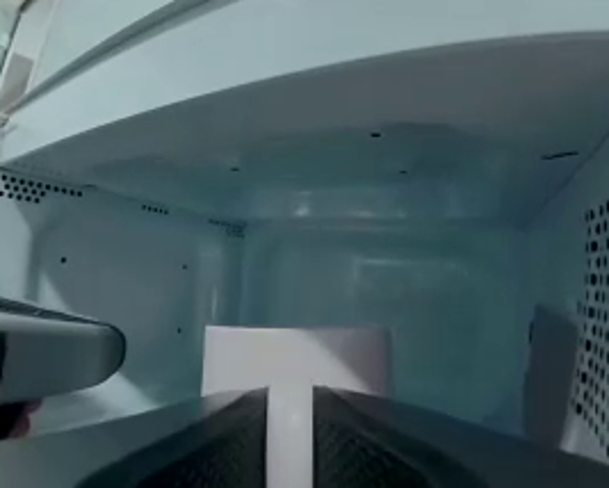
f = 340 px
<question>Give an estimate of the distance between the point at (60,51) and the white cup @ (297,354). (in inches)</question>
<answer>60.4 in</answer>
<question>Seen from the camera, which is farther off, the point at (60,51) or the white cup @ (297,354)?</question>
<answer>The point at (60,51)</answer>
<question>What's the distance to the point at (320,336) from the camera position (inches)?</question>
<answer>4.5 in</answer>
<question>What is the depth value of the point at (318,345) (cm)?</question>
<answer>11.4 cm</answer>
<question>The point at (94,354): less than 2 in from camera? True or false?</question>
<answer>False</answer>
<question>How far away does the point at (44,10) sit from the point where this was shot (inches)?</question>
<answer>62.0 in</answer>
